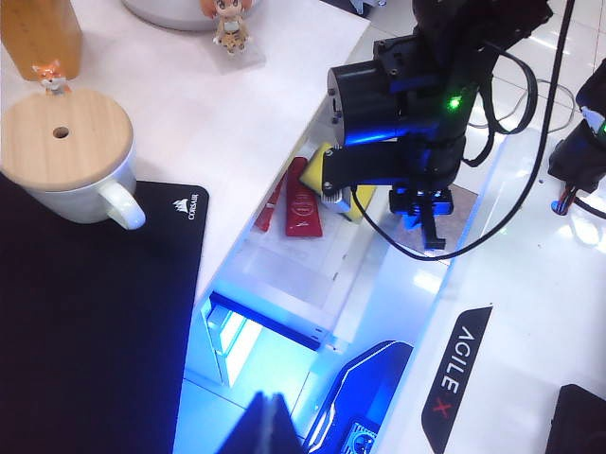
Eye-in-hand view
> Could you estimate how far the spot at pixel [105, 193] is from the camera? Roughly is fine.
14 inches
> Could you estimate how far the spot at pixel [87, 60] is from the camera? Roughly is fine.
20 inches
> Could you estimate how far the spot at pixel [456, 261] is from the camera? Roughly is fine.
18 inches
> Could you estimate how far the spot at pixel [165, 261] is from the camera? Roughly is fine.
16 inches
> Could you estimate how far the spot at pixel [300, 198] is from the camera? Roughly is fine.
20 inches
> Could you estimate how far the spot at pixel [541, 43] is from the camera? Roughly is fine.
70 inches
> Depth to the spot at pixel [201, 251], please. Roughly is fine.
16 inches
